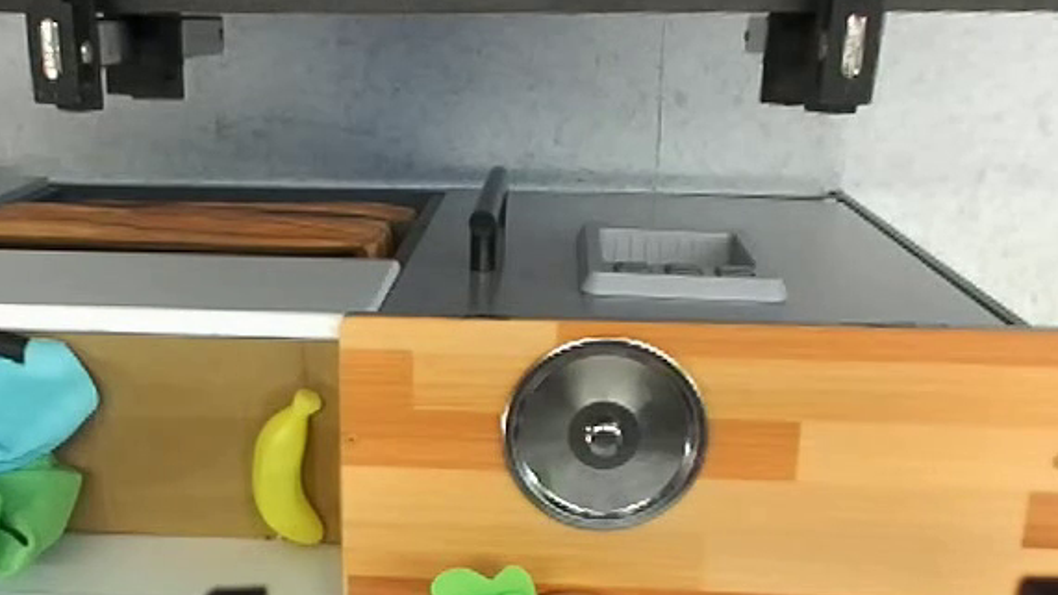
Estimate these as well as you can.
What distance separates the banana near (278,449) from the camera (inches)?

29.7 inches.

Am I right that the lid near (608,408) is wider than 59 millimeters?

Yes.

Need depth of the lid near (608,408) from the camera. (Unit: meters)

0.644 meters.

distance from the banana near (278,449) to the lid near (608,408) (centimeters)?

20.1 centimeters.

